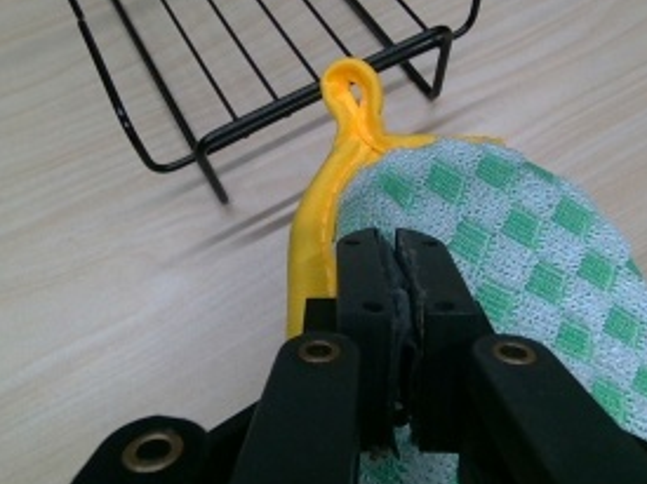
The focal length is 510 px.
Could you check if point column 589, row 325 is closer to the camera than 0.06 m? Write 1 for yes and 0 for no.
0
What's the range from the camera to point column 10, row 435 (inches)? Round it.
7 in
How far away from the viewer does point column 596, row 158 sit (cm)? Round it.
22 cm
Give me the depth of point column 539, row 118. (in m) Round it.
0.23 m
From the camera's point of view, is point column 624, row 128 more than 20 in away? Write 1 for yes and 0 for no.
0
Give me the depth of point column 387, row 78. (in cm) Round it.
24 cm
